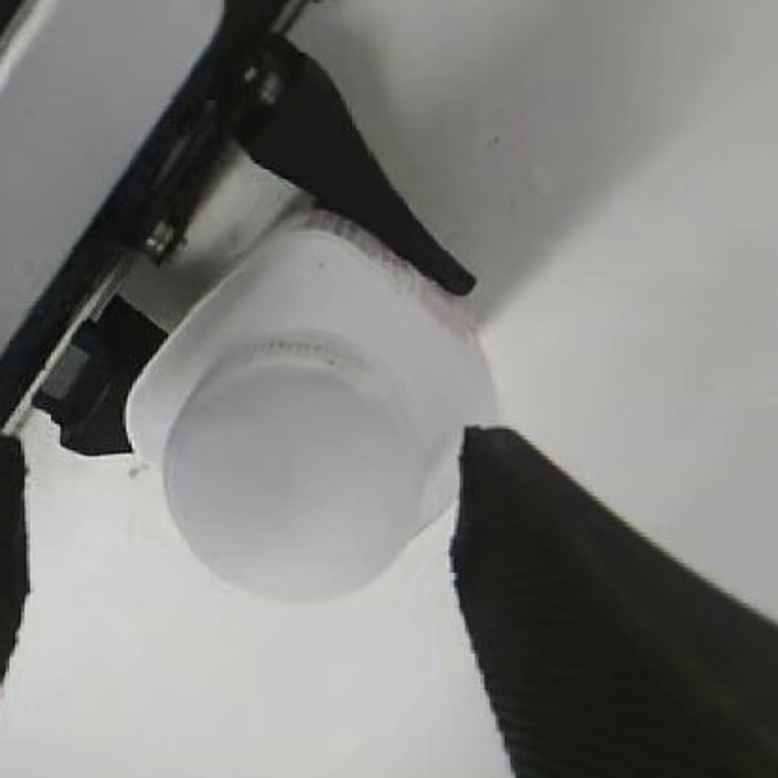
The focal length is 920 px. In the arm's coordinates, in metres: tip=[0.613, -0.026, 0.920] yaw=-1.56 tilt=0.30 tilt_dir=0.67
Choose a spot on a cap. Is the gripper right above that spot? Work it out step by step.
Cap: at (298, 483)
Spot straight below the gripper: (261, 464)
Error right in the image ≈ 0.005 m
Error up in the image ≈ -0.002 m
Image right, in the arm's axes = (cos(yaw), sin(yaw)) = (cos(-1.56), sin(-1.56)) = (0.011, -1.000)
Image up, in the arm's axes = (-sin(yaw), cos(yaw)) = (1.000, 0.011)
Move = error right × image right + error up × image up = 0.005 × (0.011, -1.000) + (-0.002) × (1.000, 0.011) = (-0.002, -0.005) m
Target = tip + move = (0.613, -0.026) + (-0.002, -0.005) = (0.611, -0.031) m
Distance to move = √((-0.002)² + (-0.005)²) = 0.005 m
Lined up (within 0.02 m)? 0.005 < 0.02, so yes
